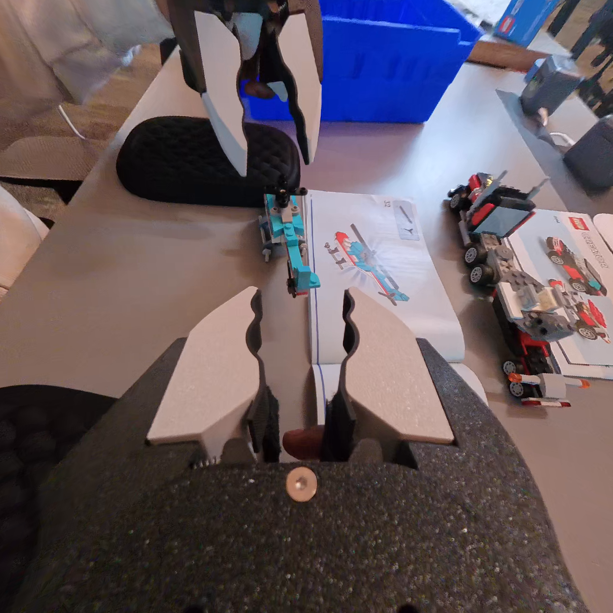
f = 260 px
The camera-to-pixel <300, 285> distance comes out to 17 cm.
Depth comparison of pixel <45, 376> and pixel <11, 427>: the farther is pixel <45, 376>.
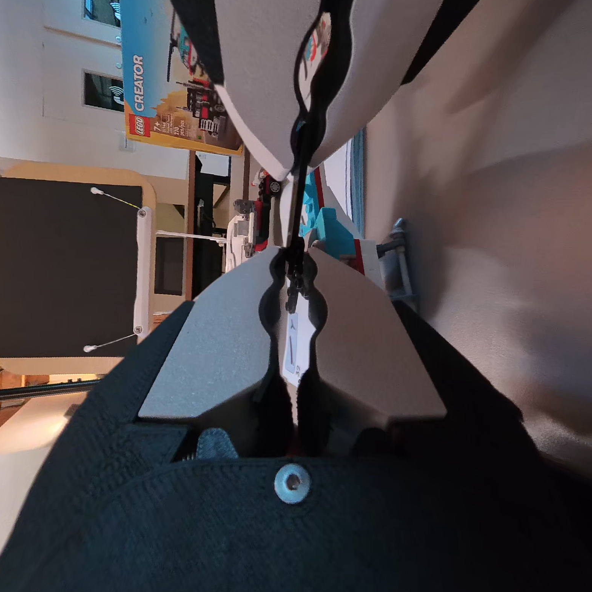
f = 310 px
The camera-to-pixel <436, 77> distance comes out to 13 cm.
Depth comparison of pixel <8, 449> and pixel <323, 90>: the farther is pixel <8, 449>.
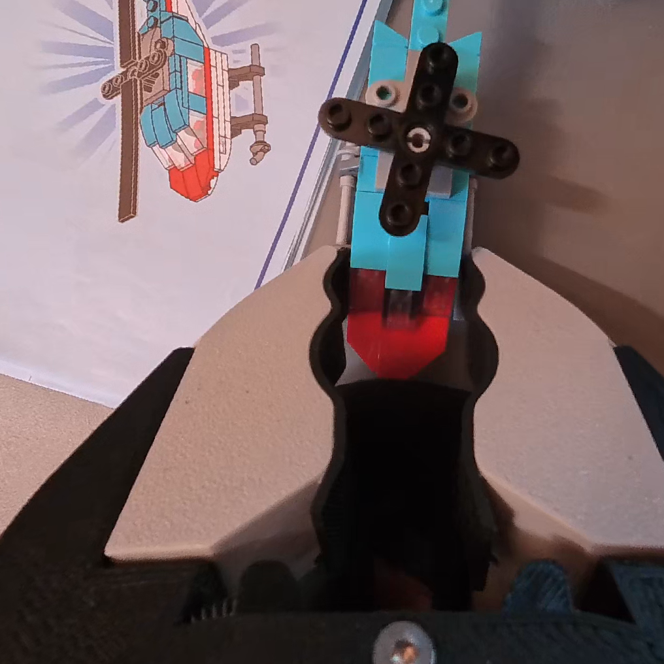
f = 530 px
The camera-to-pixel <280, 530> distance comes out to 7 cm.
